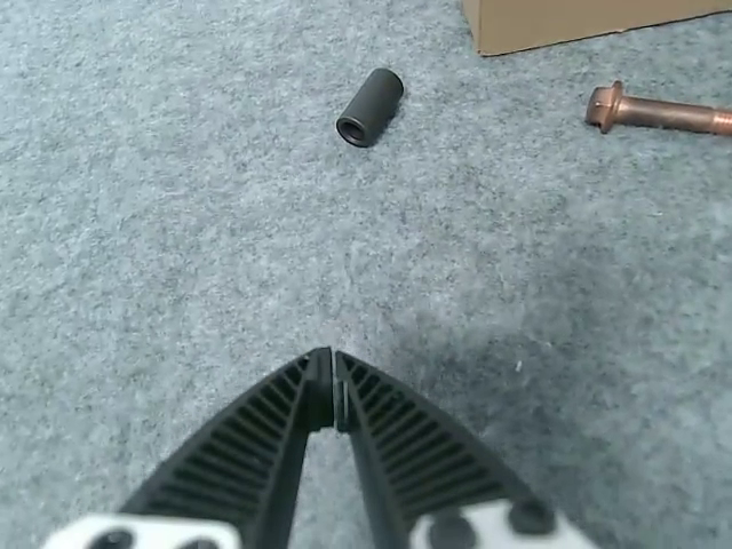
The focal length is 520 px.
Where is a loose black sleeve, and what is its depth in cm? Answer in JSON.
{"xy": [368, 109], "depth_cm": 18.3}
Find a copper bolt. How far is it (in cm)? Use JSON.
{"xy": [658, 112], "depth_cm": 17.1}
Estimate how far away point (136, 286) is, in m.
0.179
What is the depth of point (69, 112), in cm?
21.9
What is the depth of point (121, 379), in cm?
16.7
